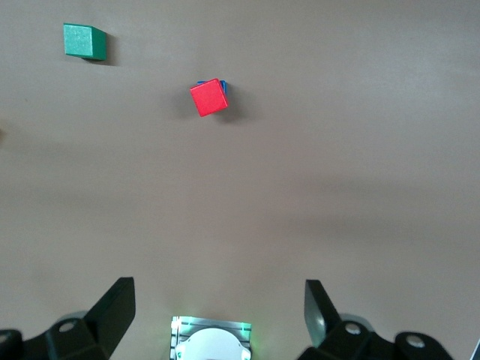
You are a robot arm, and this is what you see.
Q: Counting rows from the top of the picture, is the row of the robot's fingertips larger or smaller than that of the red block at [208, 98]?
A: larger
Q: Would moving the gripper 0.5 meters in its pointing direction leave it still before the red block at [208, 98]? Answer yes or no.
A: no
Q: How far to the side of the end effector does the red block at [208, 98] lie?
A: 0.040 meters left
